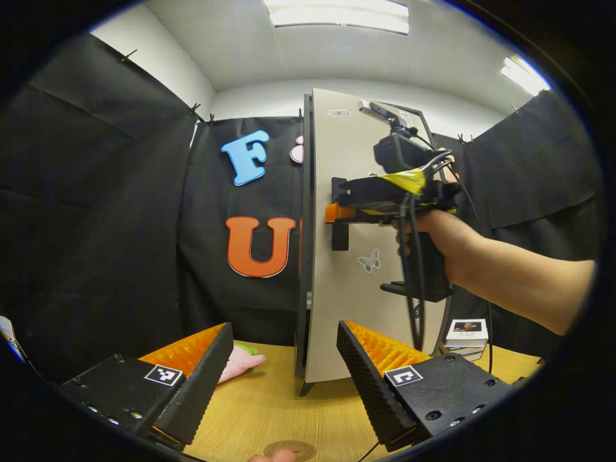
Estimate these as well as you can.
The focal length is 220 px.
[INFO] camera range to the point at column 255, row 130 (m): 0.982
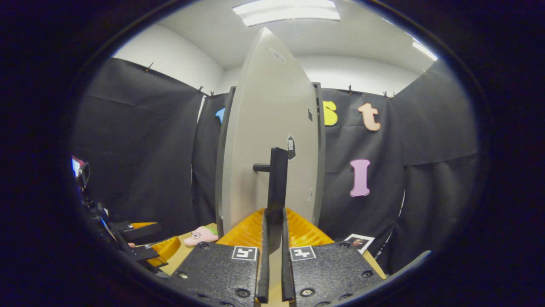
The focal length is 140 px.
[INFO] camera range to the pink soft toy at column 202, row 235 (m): 0.591
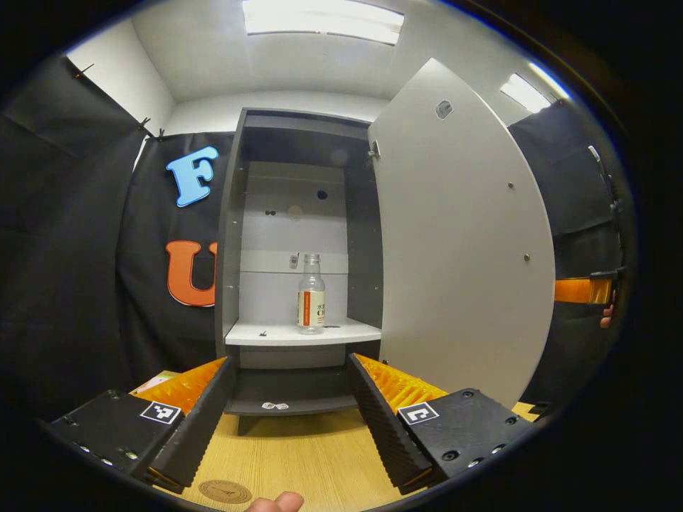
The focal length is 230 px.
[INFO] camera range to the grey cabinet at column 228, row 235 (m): 0.391
